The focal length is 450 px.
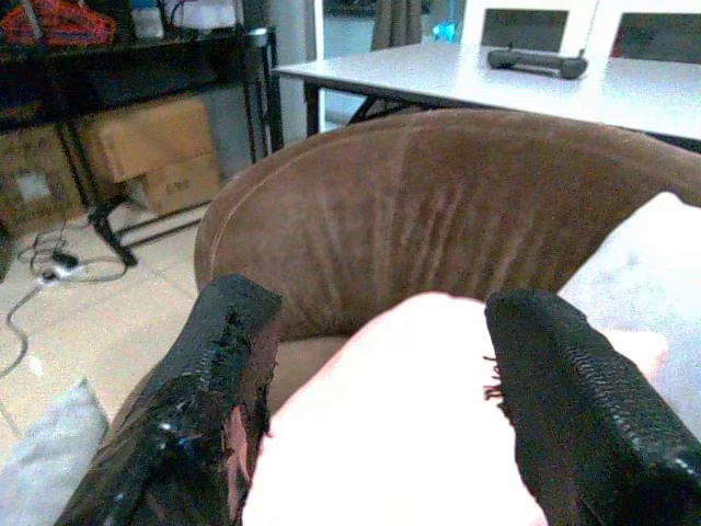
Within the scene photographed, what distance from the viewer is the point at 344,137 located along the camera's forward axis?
2.263ft

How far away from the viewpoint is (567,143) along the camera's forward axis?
550mm

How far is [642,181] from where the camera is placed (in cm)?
48.4

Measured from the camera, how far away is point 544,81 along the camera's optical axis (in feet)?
2.851

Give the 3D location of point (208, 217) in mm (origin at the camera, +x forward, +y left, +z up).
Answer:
(690, 217, 63)

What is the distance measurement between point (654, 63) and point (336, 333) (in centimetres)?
97.3

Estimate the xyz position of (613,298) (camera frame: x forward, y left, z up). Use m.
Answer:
(0.349, -0.207, -0.031)

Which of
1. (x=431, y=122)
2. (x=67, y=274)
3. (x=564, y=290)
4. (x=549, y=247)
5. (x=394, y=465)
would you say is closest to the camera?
(x=394, y=465)

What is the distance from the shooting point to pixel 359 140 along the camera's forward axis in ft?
2.226

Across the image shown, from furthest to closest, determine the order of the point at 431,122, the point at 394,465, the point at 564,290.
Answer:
1. the point at 431,122
2. the point at 564,290
3. the point at 394,465

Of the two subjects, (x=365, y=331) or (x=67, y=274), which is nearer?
(x=365, y=331)

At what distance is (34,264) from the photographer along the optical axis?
1615 millimetres

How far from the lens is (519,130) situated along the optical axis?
59.1cm

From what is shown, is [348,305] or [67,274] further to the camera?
[67,274]

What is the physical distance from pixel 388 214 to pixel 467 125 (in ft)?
0.550

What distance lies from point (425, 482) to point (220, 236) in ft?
1.632

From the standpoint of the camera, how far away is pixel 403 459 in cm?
26.6

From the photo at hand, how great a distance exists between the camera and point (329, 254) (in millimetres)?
678

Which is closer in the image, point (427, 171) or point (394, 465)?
point (394, 465)

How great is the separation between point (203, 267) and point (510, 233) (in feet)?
1.459

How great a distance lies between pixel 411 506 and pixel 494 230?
1.298ft

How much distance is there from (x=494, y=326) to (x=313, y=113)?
994 mm

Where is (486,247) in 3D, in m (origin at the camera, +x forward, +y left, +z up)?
(0.575, -0.176, 0.014)
